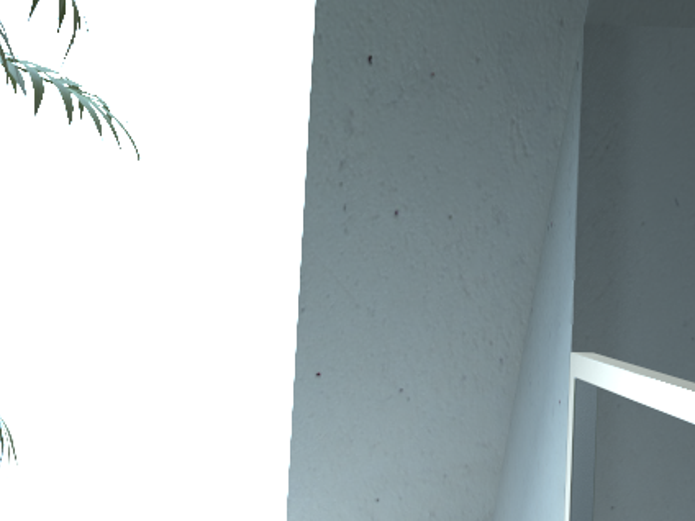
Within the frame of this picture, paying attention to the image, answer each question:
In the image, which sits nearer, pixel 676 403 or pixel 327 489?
pixel 676 403

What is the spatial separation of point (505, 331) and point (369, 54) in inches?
26.0

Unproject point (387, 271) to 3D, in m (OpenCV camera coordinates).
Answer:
(0.07, 0.02, 2.70)

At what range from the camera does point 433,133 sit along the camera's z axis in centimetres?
253

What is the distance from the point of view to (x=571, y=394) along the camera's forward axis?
180 centimetres

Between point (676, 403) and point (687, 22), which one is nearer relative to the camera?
point (676, 403)

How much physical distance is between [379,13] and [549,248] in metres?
0.54

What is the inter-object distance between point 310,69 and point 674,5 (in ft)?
2.50

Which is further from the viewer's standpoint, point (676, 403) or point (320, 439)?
point (320, 439)

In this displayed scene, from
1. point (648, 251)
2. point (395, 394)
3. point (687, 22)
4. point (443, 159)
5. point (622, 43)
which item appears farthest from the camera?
point (395, 394)

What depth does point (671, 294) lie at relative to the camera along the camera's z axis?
6.05ft

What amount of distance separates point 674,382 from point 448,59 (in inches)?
45.1

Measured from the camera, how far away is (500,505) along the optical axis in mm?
3014

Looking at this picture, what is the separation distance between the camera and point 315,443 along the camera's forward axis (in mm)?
2964

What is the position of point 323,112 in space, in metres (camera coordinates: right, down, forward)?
(-0.04, -0.25, 2.49)

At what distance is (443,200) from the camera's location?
8.57ft

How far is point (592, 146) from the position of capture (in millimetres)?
2306

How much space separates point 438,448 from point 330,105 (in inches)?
33.2

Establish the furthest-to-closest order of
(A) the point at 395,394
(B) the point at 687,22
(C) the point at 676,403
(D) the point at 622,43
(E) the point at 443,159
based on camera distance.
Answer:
(A) the point at 395,394, (E) the point at 443,159, (D) the point at 622,43, (B) the point at 687,22, (C) the point at 676,403

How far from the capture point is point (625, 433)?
2.04m

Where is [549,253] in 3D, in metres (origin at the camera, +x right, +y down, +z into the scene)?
(0.36, -0.01, 2.60)

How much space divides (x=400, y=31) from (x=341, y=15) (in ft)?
0.34

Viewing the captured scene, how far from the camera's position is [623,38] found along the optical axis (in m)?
2.13
